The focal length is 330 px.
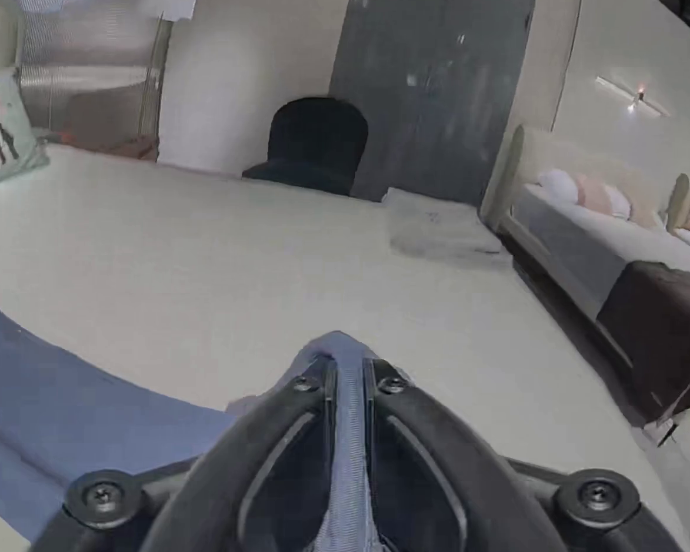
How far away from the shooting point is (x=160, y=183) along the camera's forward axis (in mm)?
818

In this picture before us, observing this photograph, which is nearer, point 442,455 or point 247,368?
point 442,455

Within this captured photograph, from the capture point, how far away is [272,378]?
1.255 feet

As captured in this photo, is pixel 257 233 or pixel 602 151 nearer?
pixel 257 233

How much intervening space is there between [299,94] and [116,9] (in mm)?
1432

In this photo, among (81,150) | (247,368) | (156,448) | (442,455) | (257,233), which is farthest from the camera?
(81,150)

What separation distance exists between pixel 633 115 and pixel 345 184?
2946mm

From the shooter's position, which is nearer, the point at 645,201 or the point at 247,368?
the point at 247,368

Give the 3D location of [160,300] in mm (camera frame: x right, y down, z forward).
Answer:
(-269, 44, 445)

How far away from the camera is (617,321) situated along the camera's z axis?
117.8cm

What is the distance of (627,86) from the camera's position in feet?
6.392

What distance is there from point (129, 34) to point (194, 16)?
569 mm

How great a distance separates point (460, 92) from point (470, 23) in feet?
1.830

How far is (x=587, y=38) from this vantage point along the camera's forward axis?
1.788 metres

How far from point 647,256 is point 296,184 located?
1.739m

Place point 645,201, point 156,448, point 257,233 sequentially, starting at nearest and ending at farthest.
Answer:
point 156,448 < point 257,233 < point 645,201

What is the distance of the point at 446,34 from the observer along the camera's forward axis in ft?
6.326

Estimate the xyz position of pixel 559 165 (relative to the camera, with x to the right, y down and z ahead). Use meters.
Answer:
(1.691, -0.810, 2.164)

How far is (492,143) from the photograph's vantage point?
2.356 meters

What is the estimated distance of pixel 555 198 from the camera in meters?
1.953

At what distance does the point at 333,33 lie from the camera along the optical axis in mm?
1934

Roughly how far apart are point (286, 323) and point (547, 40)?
2.908 meters

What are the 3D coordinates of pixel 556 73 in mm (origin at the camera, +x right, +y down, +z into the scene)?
(1742, -1583, 2004)
